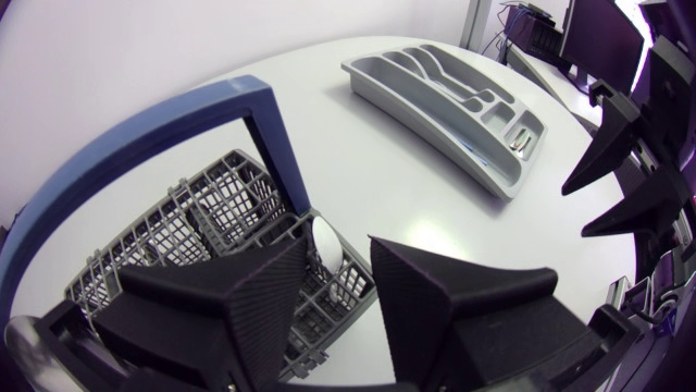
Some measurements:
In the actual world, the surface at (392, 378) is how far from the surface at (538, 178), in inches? About 15.2 inches.
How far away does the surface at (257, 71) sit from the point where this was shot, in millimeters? About 515 millimeters.
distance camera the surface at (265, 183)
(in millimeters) About 167 millimeters.
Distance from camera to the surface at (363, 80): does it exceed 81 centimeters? No.
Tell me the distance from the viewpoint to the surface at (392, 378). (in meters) About 0.169 meters.
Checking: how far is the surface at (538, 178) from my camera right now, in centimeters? About 32.5 centimeters.
